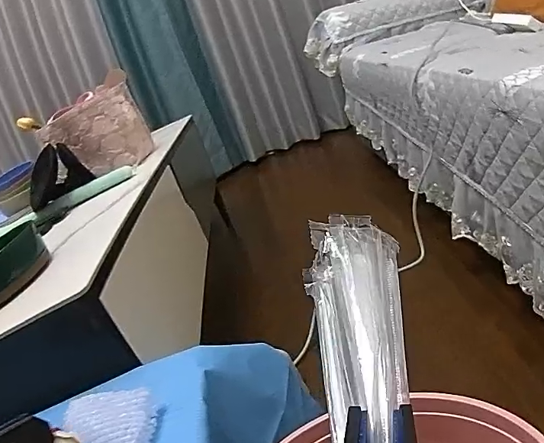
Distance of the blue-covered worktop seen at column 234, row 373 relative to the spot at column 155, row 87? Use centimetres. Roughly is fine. 192
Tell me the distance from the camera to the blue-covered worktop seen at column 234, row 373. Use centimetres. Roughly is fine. 45
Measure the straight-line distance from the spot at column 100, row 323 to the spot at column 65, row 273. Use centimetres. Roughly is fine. 10
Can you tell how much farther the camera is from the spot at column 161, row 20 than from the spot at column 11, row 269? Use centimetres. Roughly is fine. 148
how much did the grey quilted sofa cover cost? i can't tell its price from a photo.
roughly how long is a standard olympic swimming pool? an olympic swimming pool is 50 metres long.
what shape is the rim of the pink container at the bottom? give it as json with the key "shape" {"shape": "round"}
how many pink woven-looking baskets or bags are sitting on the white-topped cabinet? just one
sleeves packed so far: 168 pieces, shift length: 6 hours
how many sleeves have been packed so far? 168 pieces
